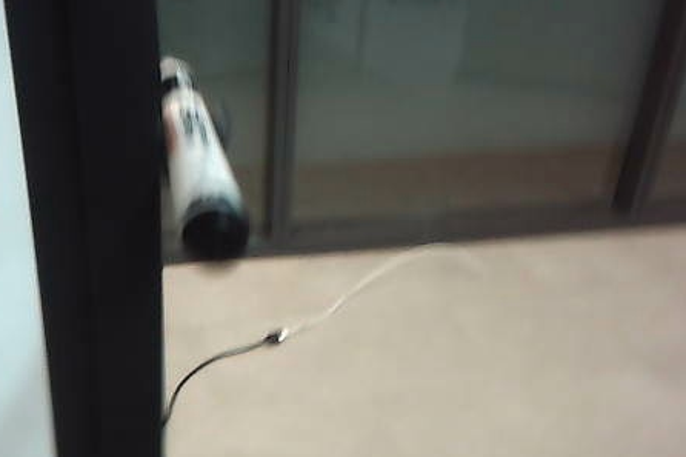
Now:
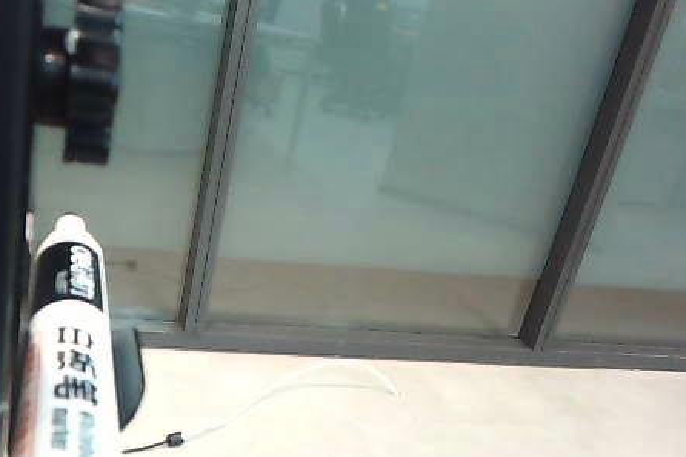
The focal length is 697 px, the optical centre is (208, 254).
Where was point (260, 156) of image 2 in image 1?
[326, 58]
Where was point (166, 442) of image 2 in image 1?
[267, 341]
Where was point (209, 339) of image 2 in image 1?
[296, 245]
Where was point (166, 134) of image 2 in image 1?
[231, 50]
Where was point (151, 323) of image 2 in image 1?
hidden
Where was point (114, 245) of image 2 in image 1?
hidden
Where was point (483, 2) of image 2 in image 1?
out of view
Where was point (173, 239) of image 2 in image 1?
[250, 153]
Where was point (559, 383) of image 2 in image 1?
[657, 248]
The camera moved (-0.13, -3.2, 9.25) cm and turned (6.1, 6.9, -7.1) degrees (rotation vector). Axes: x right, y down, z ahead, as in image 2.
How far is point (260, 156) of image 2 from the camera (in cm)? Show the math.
Same point in image 1: (326, 58)
Lens distortion: small
With the camera's turn undone = (326, 58) rotated by (-6.1, -6.9, 7.1) degrees = (257, 148)
Disparity in y = 148 − 156 = -8 px, too small to triangulate
Estimated depth ≈ 180.6 cm
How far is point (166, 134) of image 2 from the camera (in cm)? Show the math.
Same point in image 1: (231, 50)
Lens distortion: small
With the camera's turn undone = (231, 50) rotated by (-6.1, -6.9, 7.1) degrees = (167, 127)
Disparity in y = 127 − 134 = -7 px, too small to triangulate
Estimated depth ≈ 175.9 cm
